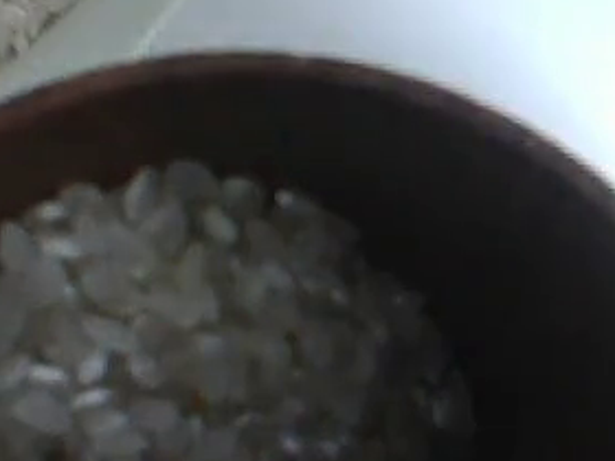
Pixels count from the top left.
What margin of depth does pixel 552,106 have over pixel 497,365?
Roughly 0.13 m.

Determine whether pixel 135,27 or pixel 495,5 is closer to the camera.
Pixel 135,27.

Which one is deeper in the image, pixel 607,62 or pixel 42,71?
Pixel 607,62.

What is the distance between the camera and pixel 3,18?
Roughly 0.15 m.

